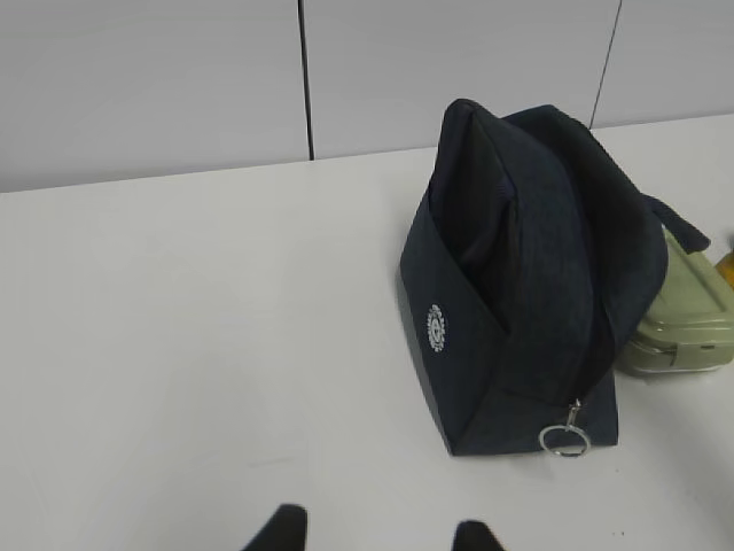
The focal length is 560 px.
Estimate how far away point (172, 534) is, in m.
0.338
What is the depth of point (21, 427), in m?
0.394
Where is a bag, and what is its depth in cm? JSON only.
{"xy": [533, 263], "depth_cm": 30.5}
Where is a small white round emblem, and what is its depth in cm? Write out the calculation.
Position in the image: (434, 324)
Edges: (436, 305), (436, 351)
Span in the image = 351 - 305 = 46 px
True span ~ 3.3 cm
Depth = focal length * true span / span in the image = 560 * 3.3 / 46 = 40.2 cm
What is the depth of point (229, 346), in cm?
45.6
